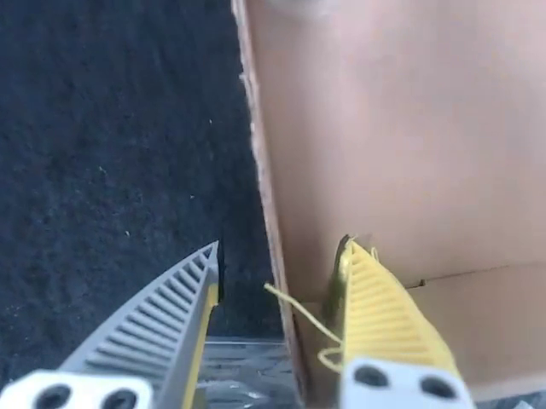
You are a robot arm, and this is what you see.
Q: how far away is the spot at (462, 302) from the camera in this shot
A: 12.7 centimetres
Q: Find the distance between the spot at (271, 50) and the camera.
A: 12.7 centimetres
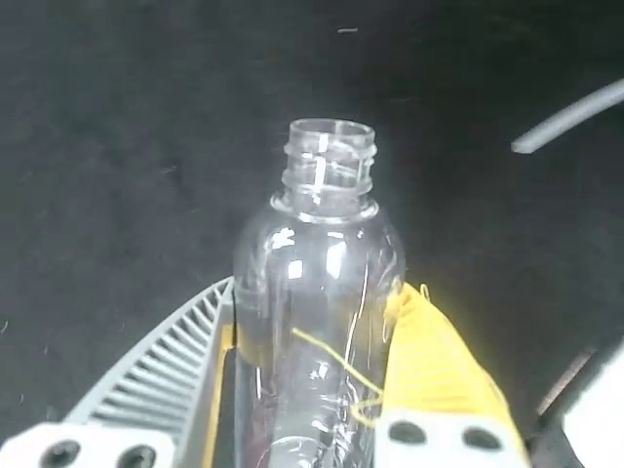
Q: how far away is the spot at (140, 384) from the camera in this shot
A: 8.9 centimetres
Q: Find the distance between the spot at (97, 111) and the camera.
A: 17.0 centimetres
